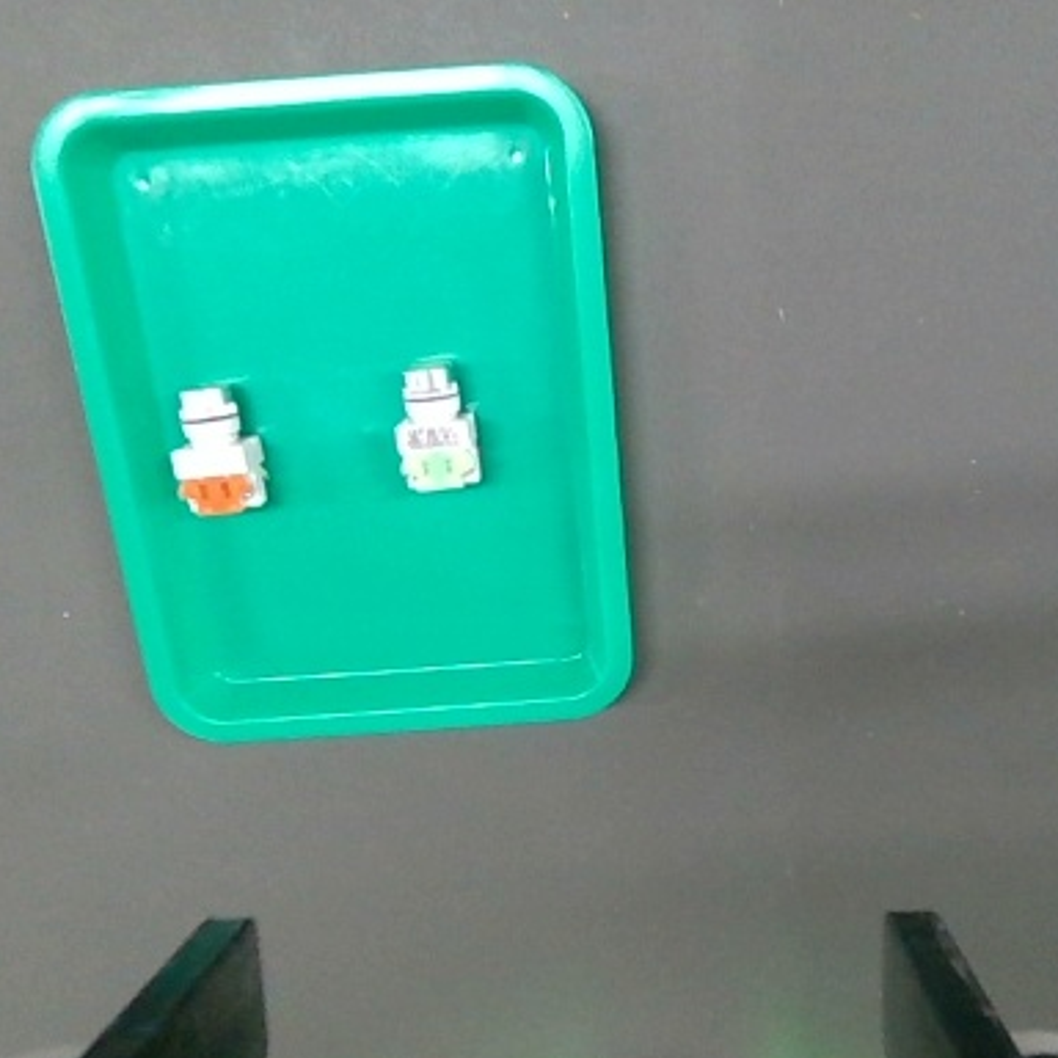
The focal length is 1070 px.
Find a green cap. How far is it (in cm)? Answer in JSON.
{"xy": [436, 436], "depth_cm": 54.1}
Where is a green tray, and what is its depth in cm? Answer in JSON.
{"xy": [337, 695], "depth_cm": 59.8}
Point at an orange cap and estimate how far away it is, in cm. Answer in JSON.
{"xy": [219, 450], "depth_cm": 54.2}
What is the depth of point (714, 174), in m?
0.53
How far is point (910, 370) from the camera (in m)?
0.56
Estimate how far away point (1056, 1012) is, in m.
0.70
